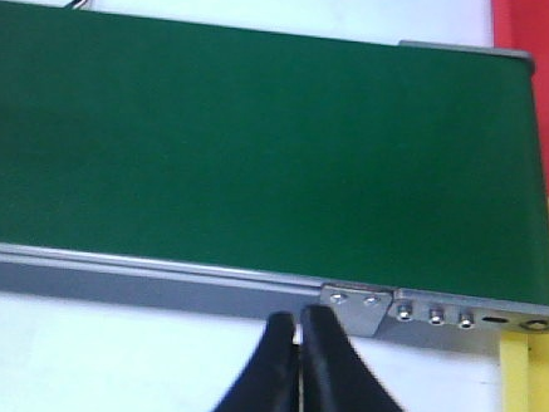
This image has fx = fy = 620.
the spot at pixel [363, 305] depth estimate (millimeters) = 295
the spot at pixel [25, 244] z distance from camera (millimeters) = 287
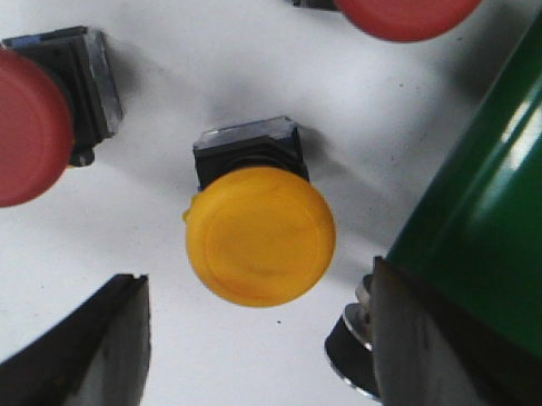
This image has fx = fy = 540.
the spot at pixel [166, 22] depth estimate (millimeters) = 188
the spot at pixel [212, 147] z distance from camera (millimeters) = 176
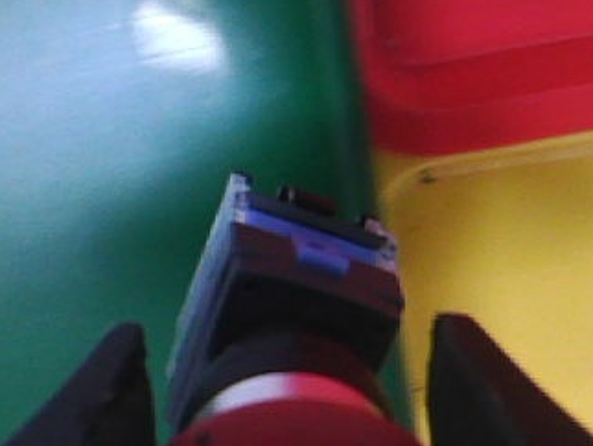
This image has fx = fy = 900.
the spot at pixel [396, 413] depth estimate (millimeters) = 229
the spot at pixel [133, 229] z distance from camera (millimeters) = 216
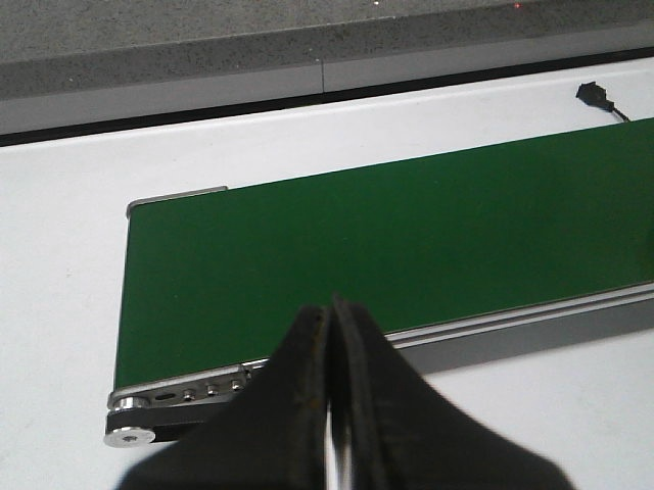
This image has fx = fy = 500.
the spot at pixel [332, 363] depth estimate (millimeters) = 108
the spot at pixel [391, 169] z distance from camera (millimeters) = 405
